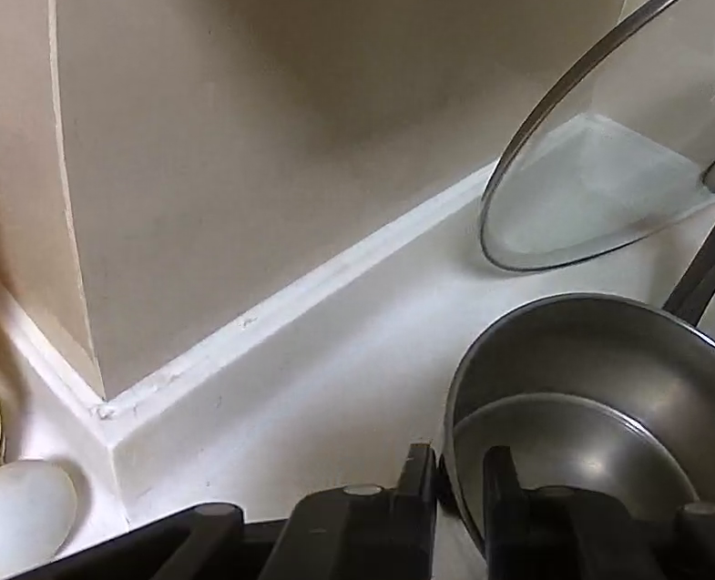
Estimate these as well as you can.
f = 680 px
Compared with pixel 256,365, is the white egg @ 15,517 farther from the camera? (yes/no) No.
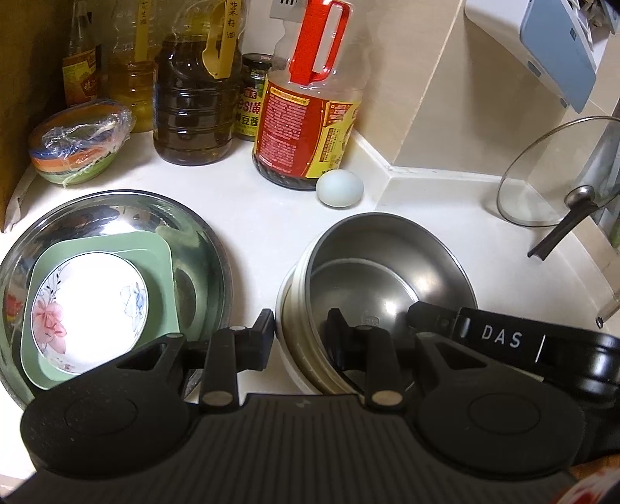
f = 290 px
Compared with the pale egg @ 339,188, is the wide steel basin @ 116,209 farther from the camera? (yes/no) No.
